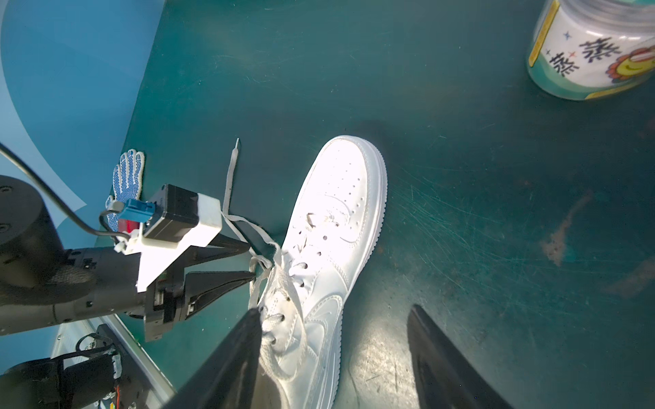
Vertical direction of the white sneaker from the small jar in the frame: down
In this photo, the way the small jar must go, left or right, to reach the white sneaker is left.
